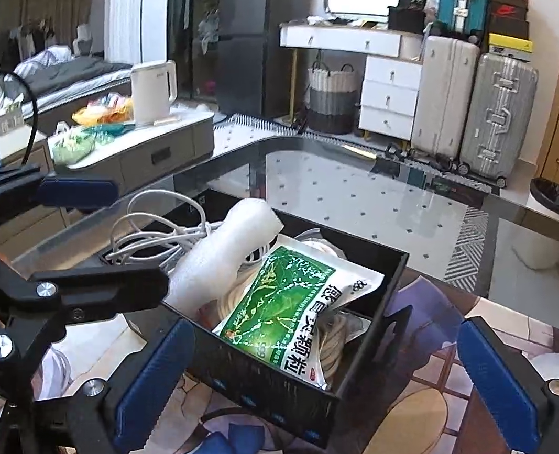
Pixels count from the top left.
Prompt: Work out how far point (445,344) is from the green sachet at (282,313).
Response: 0.151 m

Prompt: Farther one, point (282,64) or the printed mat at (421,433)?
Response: point (282,64)

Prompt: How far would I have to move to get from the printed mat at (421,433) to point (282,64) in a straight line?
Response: 2.397 m

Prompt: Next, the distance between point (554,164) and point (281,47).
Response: 2.123 m

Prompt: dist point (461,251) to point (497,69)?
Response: 1.500 m

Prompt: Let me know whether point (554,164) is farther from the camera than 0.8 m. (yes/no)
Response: yes

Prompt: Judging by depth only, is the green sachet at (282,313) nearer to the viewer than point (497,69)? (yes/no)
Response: yes

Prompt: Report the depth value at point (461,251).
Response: 0.354 m

